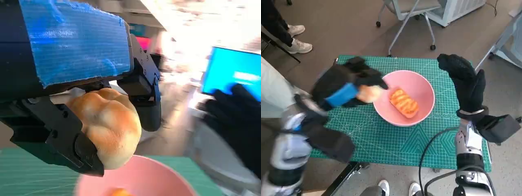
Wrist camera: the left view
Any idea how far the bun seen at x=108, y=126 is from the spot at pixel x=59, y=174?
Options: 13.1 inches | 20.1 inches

13.1 inches

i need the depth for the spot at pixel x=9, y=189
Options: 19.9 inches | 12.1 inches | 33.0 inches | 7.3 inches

12.1 inches

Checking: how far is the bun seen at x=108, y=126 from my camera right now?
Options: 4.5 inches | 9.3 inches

4.5 inches

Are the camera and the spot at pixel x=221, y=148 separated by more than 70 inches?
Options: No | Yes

No

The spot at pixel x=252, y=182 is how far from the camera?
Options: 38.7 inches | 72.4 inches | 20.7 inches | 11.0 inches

38.7 inches

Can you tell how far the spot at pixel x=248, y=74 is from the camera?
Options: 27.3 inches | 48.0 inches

48.0 inches

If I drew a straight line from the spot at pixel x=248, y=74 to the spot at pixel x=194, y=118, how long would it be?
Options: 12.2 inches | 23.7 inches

23.7 inches

